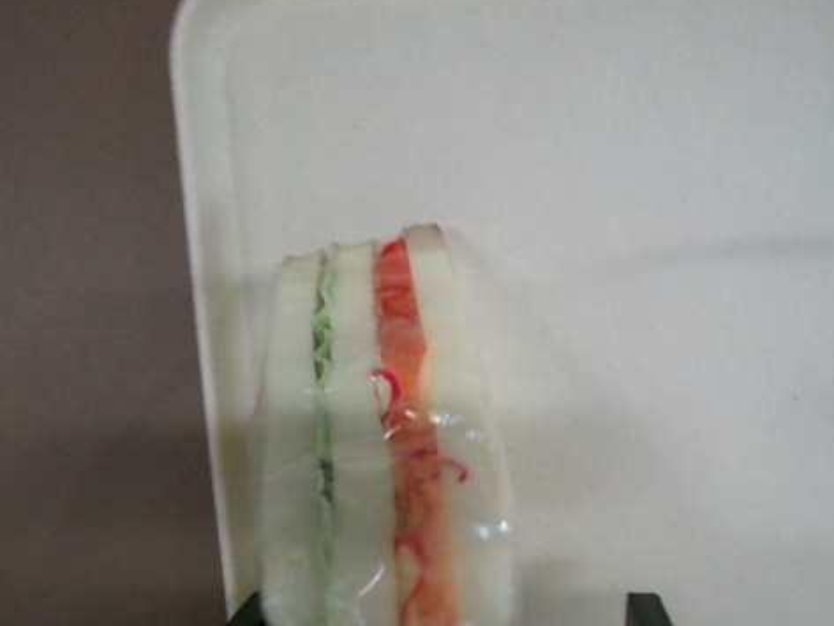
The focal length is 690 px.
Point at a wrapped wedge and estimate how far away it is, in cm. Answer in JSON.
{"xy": [387, 528], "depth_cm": 12.9}
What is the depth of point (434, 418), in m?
0.14
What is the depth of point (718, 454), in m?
0.21
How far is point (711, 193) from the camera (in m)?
0.20
